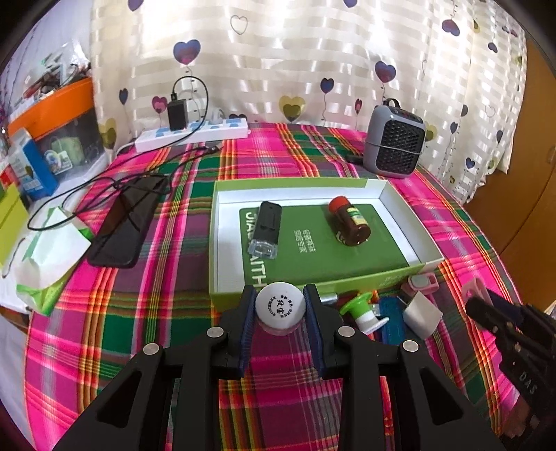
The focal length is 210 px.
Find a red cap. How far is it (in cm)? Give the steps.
Pixel: (338, 203)
Opposite edges: (328, 209), (346, 198)
Apparent span = √((346 − 328)² + (209 − 198)²) = 21 px
Actual span ≈ 2.5 cm
Distance from the camera = focal length × actual span / apparent span = 210 × 2.5 / 21 = 25.0 cm
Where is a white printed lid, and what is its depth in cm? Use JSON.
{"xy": [280, 305], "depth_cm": 10.4}
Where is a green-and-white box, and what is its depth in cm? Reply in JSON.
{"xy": [400, 205], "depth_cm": 25.5}
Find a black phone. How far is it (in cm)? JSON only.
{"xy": [125, 226], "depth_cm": 21.3}
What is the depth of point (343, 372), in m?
0.065
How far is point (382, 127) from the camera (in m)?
0.287
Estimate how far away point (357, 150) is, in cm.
43.4
